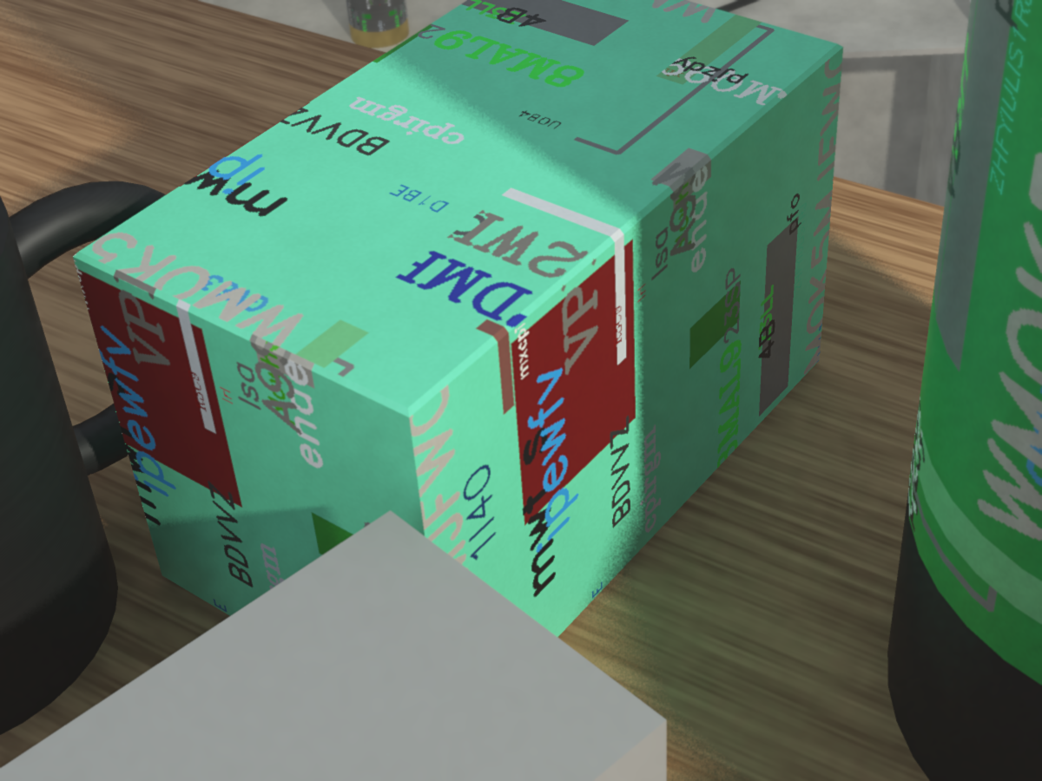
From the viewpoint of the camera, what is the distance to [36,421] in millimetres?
272

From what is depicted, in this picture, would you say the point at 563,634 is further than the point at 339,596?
Yes

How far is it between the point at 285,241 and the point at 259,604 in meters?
0.06

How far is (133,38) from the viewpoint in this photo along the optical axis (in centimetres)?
48.1

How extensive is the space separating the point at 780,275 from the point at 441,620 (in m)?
0.12

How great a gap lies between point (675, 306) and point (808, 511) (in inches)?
2.23

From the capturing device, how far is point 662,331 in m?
0.29

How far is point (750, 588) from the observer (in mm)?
305

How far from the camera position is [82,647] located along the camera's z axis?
29.7cm

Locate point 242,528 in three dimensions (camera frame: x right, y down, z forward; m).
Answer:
(-0.047, 0.023, 0.284)

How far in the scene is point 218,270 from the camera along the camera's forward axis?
0.857ft

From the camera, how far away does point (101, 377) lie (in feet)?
1.19

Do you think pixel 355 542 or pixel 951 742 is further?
pixel 951 742

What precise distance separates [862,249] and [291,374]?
179mm

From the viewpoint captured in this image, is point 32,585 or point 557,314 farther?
point 32,585

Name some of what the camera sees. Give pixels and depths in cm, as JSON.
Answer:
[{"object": "mug", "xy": [49, 464], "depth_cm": 27.7}]

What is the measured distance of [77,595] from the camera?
293mm

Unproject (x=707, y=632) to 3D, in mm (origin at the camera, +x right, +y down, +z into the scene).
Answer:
(33, 43, 298)
